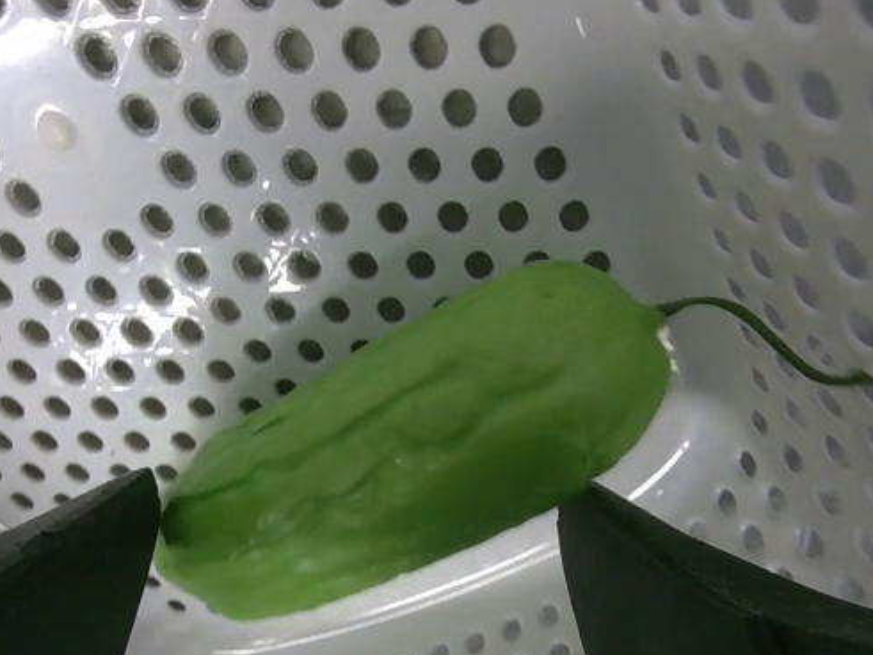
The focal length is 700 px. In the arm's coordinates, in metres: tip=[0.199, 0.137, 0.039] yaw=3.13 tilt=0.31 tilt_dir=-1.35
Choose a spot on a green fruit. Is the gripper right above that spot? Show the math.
Green fruit: pixel (484, 410)
Where the gripper would land: (352, 492)
Offset right in the image ≈ 0.025 m
Offset up in the image ≈ 0.032 m
Image right, in the arm's axes = (cos(yaw), sin(yaw)) = (cos(3.13), sin(3.13)) = (-1.000, 0.012)
Image up, in the arm's axes = (-sin(yaw), cos(yaw)) = (-0.012, -1.000)
Move = offset right × image right + offset up × image up = 0.025 × (-1.000, 0.012) + 0.032 × (-0.012, -1.000) = (-0.025, -0.032) m
Goal = tip + move = (0.199, 0.137) + (-0.025, -0.032) = (0.174, 0.105) m
Distance to move = √((-0.025)² + (-0.032)²) = 0.041 m
Lined up (within 0.02 m)? 0.041 ≥ 0.02, so no
